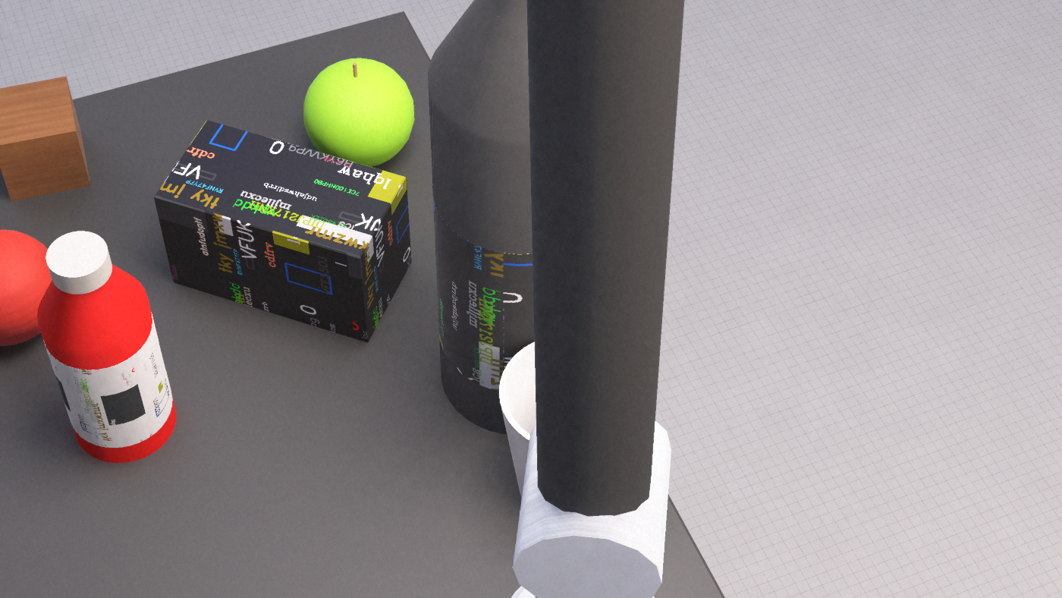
Seen from the camera, of the spot at (x=614, y=588) and the bottle @ (x=105, y=352) the further one is the bottle @ (x=105, y=352).
In camera coordinates, the spot at (x=298, y=61) has a depth of 1156 mm.
Of the spot at (x=628, y=338) and the spot at (x=263, y=319), the one with the larger depth is the spot at (x=263, y=319).
The block @ (x=40, y=140) appears at a camera distance of 1044 mm.
Relative to the camera, the spot at (x=4, y=13) sits at a depth of 2090 mm.
The picture puts the box @ (x=286, y=229) at a depth of 963 mm.
Measured from the camera, the spot at (x=510, y=150) is 795 mm away.
